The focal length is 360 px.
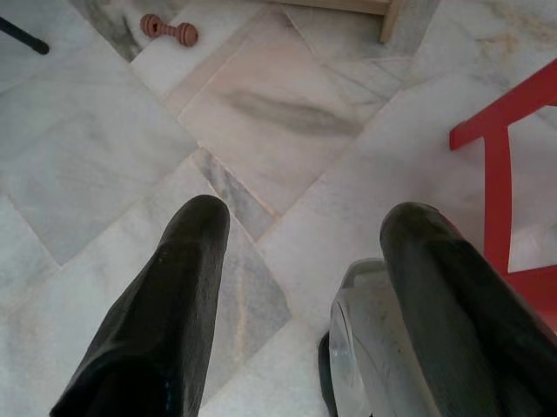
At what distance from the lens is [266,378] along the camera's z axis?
0.553 meters

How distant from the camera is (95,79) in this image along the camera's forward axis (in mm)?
709

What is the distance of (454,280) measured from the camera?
6.6 cm

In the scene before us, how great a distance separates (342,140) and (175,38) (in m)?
0.394

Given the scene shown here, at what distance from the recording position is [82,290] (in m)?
0.608

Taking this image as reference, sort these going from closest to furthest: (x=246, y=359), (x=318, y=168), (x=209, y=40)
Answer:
(x=246, y=359) < (x=318, y=168) < (x=209, y=40)

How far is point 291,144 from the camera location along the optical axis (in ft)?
2.106

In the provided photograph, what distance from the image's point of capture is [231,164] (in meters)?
0.641

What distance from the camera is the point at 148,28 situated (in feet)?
2.292

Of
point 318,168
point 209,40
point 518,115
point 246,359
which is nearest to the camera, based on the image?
point 518,115

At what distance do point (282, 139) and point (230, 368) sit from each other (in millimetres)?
400

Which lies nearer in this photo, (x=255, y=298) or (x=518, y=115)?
(x=518, y=115)

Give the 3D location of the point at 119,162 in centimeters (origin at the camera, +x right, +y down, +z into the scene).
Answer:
(-29.6, -8.4, 65.8)

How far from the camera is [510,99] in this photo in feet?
1.552

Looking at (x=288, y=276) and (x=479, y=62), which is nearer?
(x=288, y=276)

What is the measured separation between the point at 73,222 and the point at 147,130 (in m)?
0.215

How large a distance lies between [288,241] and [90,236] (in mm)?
354

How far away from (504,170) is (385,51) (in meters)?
0.340

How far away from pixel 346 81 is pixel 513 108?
0.290m

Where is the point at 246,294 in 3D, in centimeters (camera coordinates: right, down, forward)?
(-5.2, 14.6, 58.6)

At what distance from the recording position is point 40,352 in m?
0.588

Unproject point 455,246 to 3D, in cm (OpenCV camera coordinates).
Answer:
(3.7, 0.8, 7.3)

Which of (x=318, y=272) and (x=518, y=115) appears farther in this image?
(x=318, y=272)
